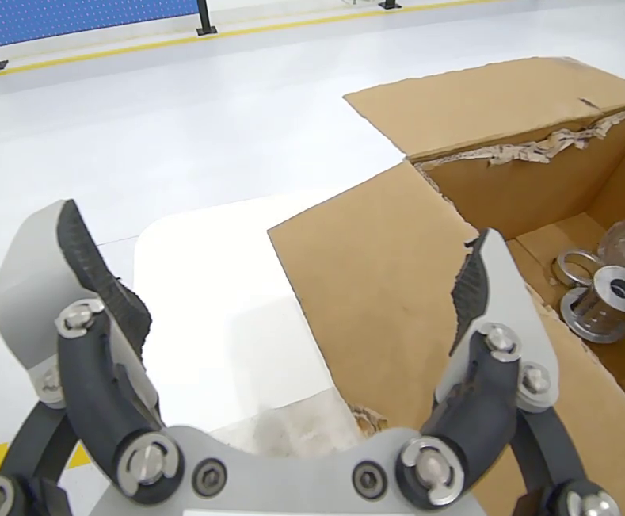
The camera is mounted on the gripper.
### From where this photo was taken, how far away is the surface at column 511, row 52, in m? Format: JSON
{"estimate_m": 2.30}

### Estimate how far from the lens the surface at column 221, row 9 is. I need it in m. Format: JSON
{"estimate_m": 2.45}

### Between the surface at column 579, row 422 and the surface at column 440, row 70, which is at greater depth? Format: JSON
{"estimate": "surface at column 440, row 70"}

